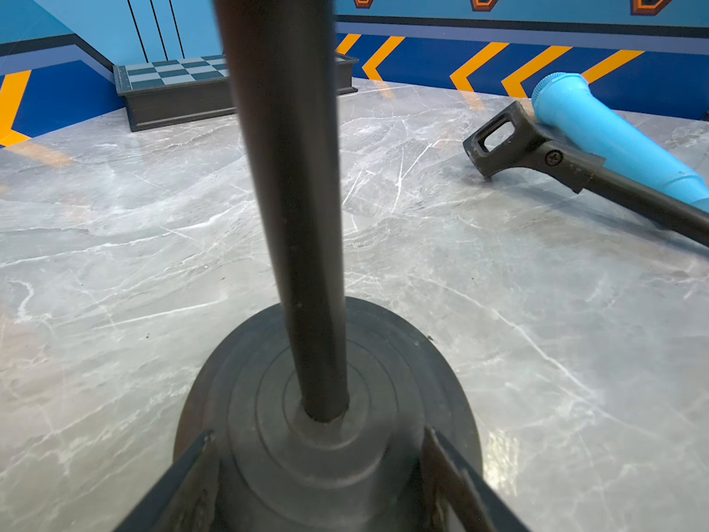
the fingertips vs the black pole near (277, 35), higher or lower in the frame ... lower
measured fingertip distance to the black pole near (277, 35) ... 10 centimetres
